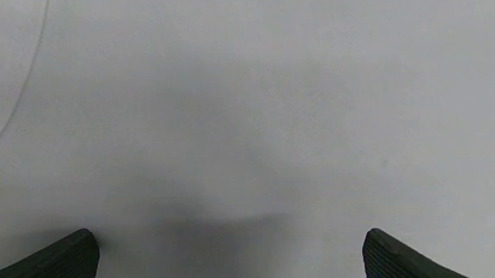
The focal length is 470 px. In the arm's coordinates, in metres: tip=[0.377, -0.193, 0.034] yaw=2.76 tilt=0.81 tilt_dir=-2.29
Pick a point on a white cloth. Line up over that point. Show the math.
White cloth: pixel (277, 73)
Where the gripper would land: (212, 229)
Offset right in the picture: about 0.023 m
Offset up in the picture: about 0.055 m
Picture right, in the arm's axes = (cos(yaw), sin(yaw)) = (cos(2.76), sin(2.76)) = (-0.928, 0.372)
Picture up, in the arm's axes = (-sin(yaw), cos(yaw)) = (-0.372, -0.928)
Move = offset right * picture right + offset up * picture up = 0.023 * (-0.928, 0.372) + 0.055 * (-0.372, -0.928) = (-0.042, -0.042) m
Target = tip + move = (0.377, -0.193) + (-0.042, -0.042) = (0.335, -0.235) m
Length of the move = sqrt((-0.042)^2 + (-0.042)^2) = 0.059 m
Lined up before the move (within 0.02 m)? 0.059 >= 0.02, so no
